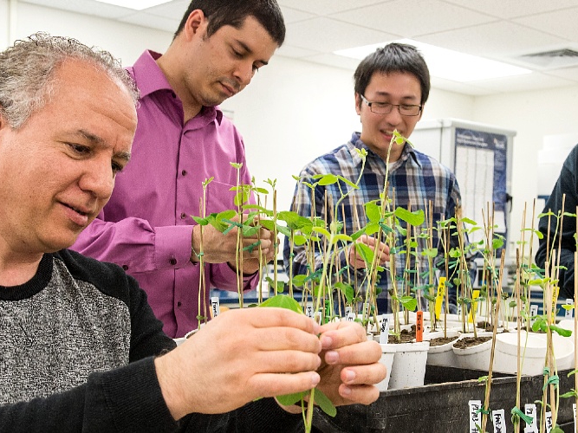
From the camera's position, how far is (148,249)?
4.77 ft

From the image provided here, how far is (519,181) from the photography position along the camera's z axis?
25.7 feet

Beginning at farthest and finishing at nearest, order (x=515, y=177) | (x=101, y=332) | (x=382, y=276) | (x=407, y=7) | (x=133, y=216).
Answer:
(x=515, y=177) > (x=407, y=7) > (x=382, y=276) > (x=133, y=216) > (x=101, y=332)

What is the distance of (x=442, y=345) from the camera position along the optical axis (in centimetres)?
141

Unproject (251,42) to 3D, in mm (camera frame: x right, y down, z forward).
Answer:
(-78, -370, 1647)

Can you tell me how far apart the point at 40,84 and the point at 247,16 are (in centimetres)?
74

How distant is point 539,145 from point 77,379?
714cm

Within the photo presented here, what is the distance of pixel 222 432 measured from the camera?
41.5 inches

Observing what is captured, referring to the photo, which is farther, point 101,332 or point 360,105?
point 360,105

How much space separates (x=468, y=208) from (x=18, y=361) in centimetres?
483

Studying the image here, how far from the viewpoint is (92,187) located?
0.96 m

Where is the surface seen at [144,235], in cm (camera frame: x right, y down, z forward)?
(-27, 4, 145)

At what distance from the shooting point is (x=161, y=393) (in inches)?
28.4

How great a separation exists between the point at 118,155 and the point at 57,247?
0.14 meters

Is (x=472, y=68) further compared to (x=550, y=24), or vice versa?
(x=472, y=68)

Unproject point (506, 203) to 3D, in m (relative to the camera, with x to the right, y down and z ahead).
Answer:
(1.70, -0.10, 5.93)

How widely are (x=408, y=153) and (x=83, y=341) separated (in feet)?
4.31

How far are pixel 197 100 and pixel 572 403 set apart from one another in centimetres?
100

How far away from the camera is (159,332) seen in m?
1.23

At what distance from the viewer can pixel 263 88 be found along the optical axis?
20.7ft

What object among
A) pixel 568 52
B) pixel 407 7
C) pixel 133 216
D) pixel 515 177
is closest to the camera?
pixel 133 216

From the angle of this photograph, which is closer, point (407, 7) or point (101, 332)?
point (101, 332)

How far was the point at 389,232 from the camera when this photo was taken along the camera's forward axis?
145cm
